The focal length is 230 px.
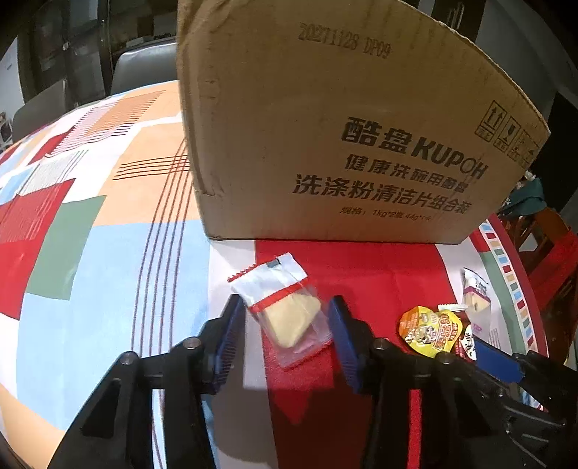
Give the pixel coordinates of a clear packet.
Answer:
(284,307)

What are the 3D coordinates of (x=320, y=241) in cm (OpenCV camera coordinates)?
(2.3, 0.5, 16.0)

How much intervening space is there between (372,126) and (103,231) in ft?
0.65

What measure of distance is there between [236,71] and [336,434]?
0.17m

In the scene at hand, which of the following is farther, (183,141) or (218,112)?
(183,141)

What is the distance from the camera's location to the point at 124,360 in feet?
0.19

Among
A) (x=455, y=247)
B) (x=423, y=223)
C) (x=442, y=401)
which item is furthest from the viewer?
(x=455, y=247)

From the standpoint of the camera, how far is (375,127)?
0.276 ft

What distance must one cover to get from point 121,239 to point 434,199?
0.22 m

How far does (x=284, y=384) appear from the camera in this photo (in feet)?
0.33

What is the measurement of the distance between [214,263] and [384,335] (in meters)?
0.12

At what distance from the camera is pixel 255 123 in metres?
0.08

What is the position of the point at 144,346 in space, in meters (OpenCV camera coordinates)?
(-0.083, 0.063, 0.099)

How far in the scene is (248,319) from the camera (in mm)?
121

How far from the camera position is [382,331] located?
0.410 feet

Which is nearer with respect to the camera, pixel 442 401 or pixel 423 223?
pixel 442 401

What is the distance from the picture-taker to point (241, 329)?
11.5cm

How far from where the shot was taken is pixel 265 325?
11.6cm
